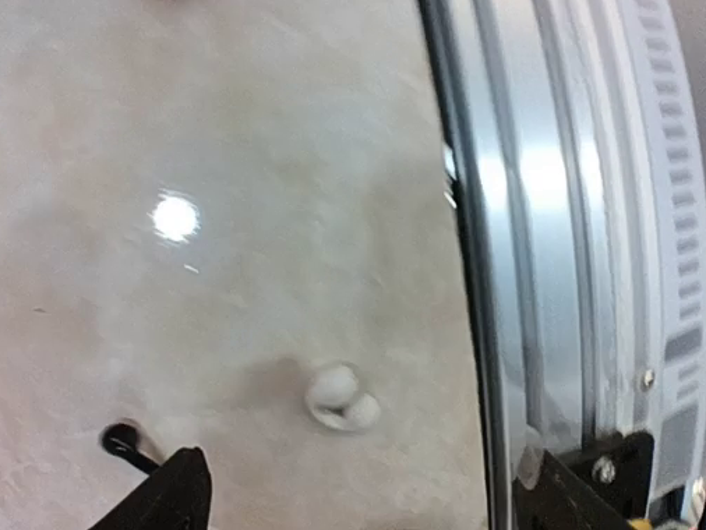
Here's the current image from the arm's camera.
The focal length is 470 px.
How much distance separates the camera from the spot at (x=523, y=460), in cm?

about 19.2 centimeters

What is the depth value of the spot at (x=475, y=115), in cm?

about 17.4 centimeters

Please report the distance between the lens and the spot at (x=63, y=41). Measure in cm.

about 15.1 centimeters

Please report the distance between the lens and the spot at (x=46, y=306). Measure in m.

about 0.160 meters

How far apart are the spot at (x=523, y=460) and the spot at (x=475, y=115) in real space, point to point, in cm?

about 15.1 centimeters

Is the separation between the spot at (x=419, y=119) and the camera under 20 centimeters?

yep

